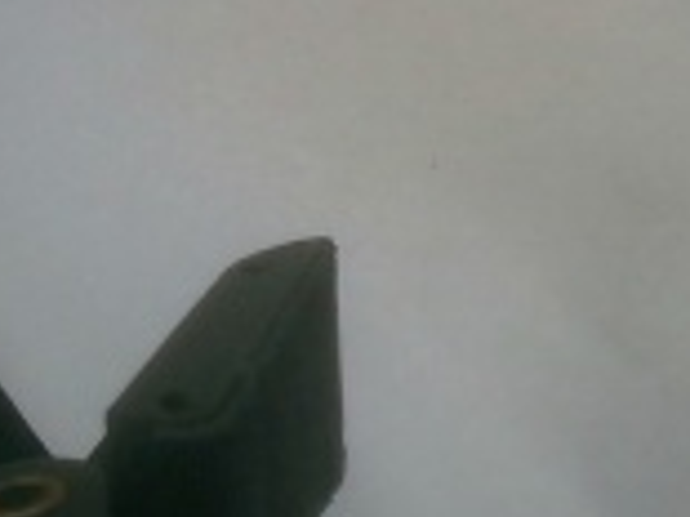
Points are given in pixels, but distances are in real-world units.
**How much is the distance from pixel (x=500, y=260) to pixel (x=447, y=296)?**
0.5in

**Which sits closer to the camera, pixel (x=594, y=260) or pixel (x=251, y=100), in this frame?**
pixel (x=594, y=260)

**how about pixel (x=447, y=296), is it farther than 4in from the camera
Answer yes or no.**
yes

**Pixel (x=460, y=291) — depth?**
6.8in

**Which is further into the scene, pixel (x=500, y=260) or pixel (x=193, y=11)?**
pixel (x=193, y=11)

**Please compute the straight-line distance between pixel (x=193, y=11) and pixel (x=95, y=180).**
1.6in

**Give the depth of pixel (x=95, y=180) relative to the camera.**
8.0in

